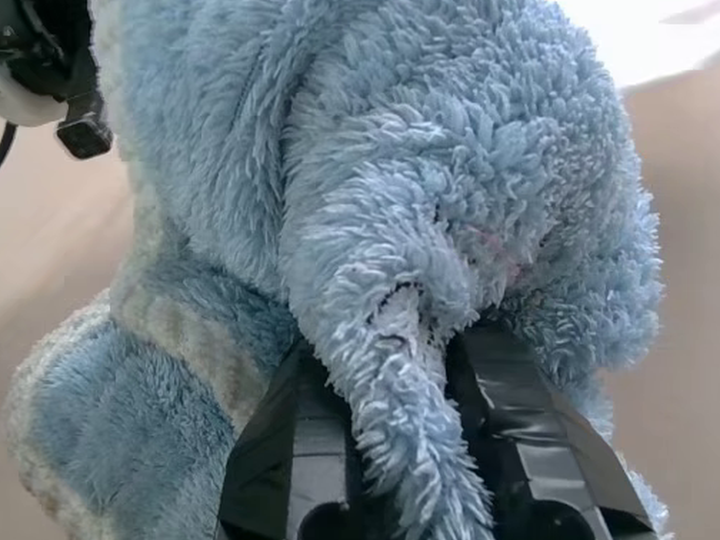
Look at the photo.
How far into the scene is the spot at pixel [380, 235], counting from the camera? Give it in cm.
7 centimetres
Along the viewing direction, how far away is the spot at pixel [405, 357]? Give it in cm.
6 centimetres
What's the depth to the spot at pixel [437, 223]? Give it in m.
0.07 metres
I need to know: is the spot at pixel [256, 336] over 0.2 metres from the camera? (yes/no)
No
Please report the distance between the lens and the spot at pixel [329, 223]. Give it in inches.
3 inches
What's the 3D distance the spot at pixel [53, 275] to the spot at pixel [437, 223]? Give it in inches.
11 inches
